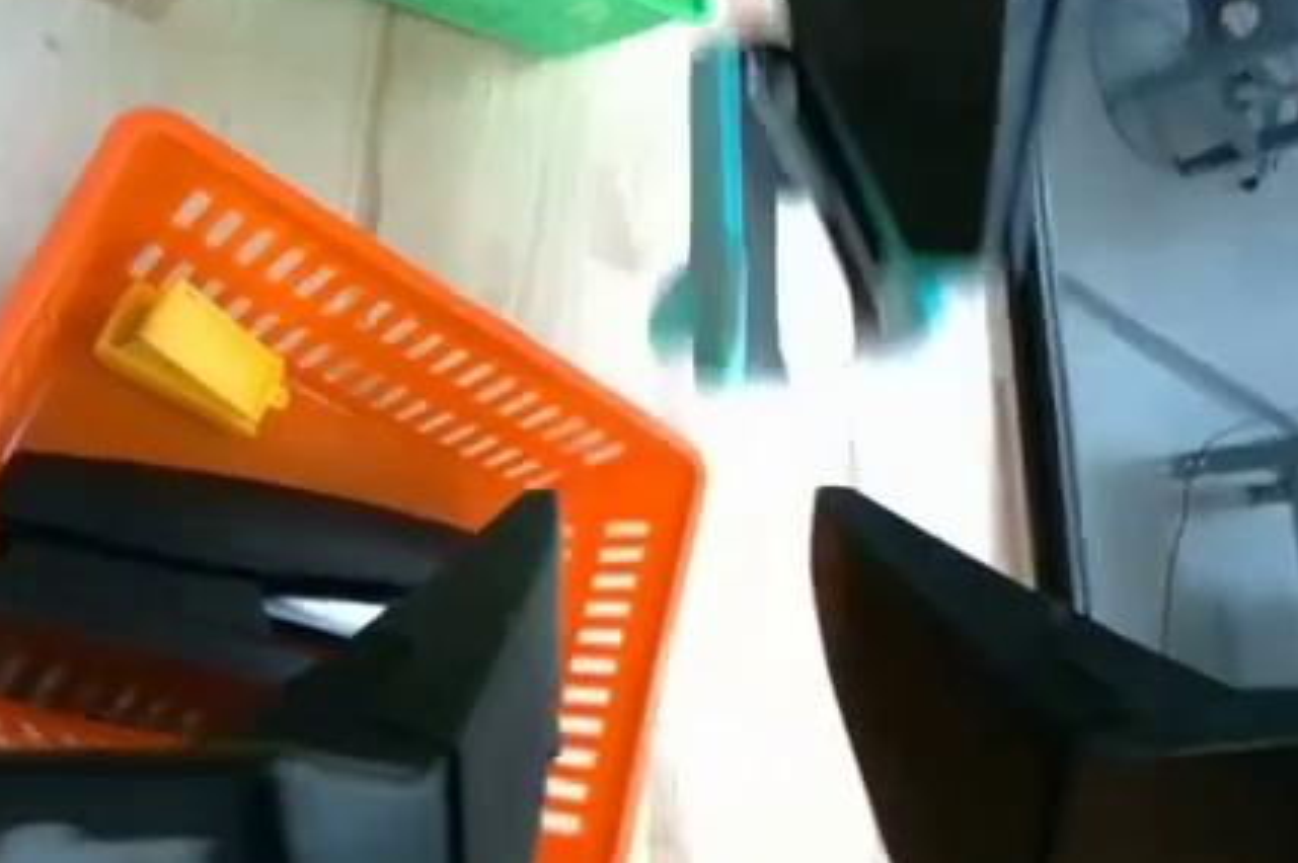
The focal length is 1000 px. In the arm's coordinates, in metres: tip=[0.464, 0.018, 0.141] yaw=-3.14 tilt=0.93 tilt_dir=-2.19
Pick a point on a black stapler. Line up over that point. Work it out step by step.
Black stapler: at (168, 578)
Spot straight below the gripper: (304, 626)
Gap right in the image ≈ -0.027 m
Gap up in the image ≈ 0.006 m
Image right, in the arm's axes = (cos(yaw), sin(yaw)) = (cos(-3.14), sin(-3.14)) = (-1.000, -0.002)
Image up, in the arm's axes = (-sin(yaw), cos(yaw)) = (0.002, -1.000)
Move = gap right × image right + gap up × image up = -0.027 × (-1.000, -0.002) + 0.006 × (0.002, -1.000) = (0.027, -0.006) m
Target = tip + move = (0.464, 0.018) + (0.027, -0.006) = (0.491, 0.012) m
Length of the move = √(0.027² + (-0.006)²) = 0.028 m
Lined up before the move (within 0.02 m)? 0.028 ≥ 0.02, so no
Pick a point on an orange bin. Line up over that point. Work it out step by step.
Orange bin: at (563, 445)
Spot straight below the gripper: (304, 626)
Gap right in the image ≈ 0.062 m
Gap up in the image ≈ 0.048 m
Image right, in the arm's axes = (cos(yaw), sin(yaw)) = (cos(-3.14), sin(-3.14)) = (-1.000, -0.002)
Image up, in the arm's axes = (-sin(yaw), cos(yaw)) = (0.002, -1.000)
Move = gap right × image right + gap up × image up = 0.062 × (-1.000, -0.002) + 0.048 × (0.002, -1.000) = (-0.062, -0.048) m
Target = tip + move = (0.464, 0.018) + (-0.062, -0.048) = (0.402, -0.030) m
Length of the move = √((-0.062)² + (-0.048)²) = 0.078 m
Lined up before the move (within 0.02 m)? 0.078 ≥ 0.02, so no
